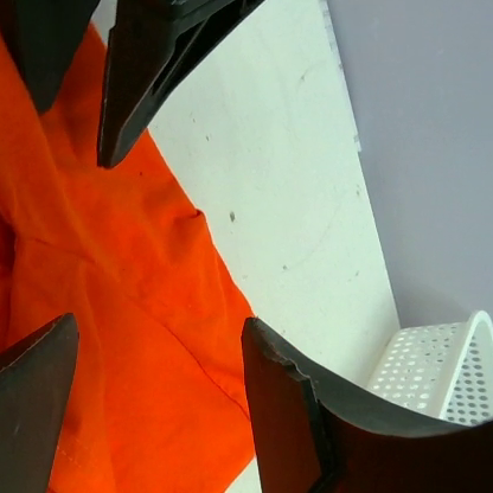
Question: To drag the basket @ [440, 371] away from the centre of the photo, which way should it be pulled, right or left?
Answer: Right

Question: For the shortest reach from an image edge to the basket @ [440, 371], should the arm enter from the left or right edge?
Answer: Right

